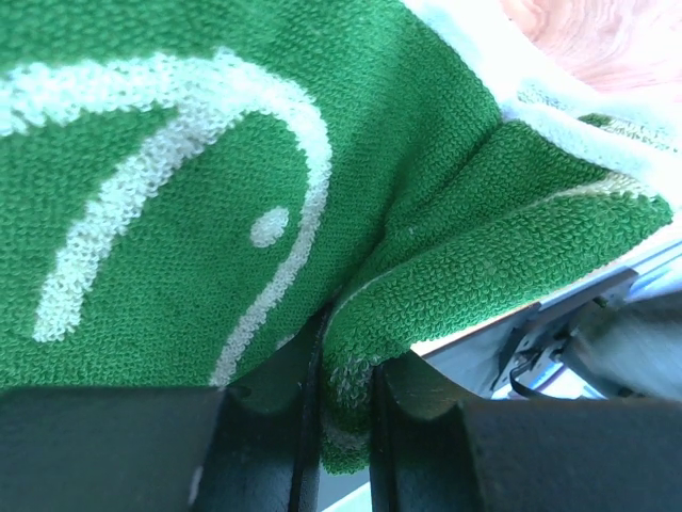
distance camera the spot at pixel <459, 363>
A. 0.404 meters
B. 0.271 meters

B

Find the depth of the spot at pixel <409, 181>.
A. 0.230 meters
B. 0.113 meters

B

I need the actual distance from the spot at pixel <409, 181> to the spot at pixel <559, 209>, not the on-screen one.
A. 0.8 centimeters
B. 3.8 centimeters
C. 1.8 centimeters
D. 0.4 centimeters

B

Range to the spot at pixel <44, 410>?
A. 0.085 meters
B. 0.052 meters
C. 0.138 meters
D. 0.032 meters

D

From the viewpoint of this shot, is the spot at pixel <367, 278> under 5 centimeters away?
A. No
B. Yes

A

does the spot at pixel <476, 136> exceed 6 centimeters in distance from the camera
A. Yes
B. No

A

